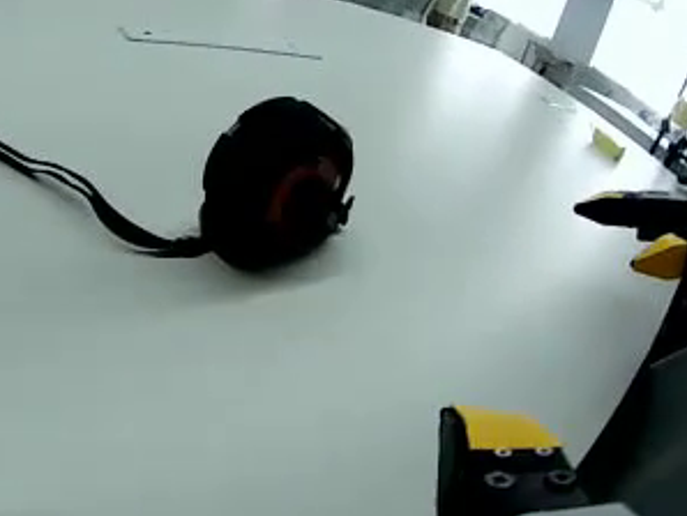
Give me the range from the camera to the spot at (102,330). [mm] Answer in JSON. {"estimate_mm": 197}
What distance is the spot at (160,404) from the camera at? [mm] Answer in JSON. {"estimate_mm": 184}
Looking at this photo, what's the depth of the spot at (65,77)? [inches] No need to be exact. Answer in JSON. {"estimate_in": 14}
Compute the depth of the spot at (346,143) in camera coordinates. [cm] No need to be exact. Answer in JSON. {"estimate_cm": 26}
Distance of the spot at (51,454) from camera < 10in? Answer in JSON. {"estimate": true}
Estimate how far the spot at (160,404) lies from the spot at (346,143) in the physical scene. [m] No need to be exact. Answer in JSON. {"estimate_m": 0.16}
